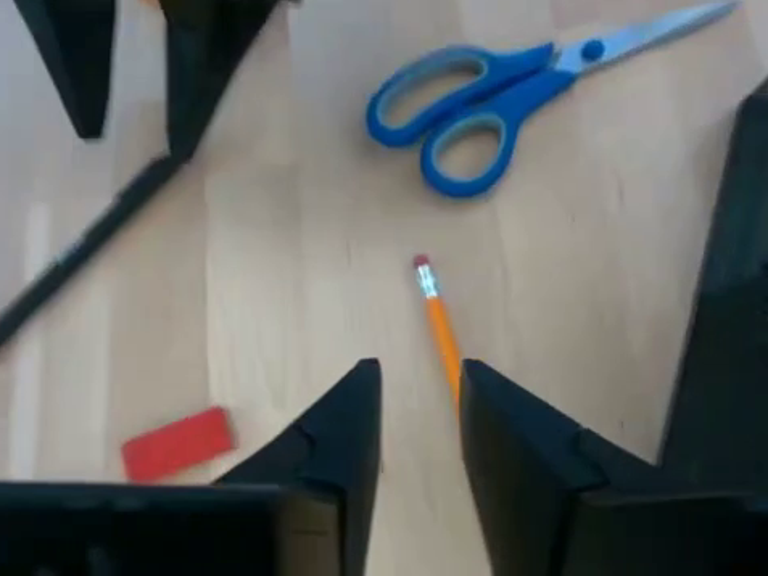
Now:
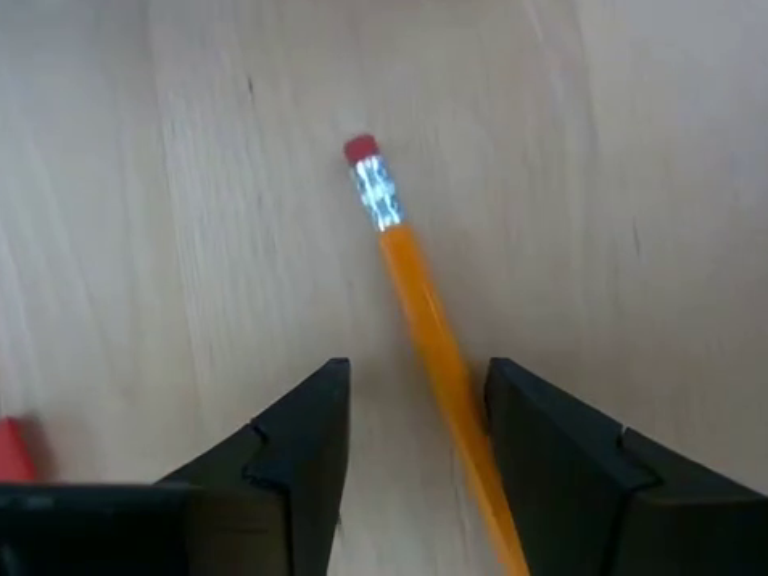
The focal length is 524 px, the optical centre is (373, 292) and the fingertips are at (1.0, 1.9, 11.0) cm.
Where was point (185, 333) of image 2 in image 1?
[311, 357]
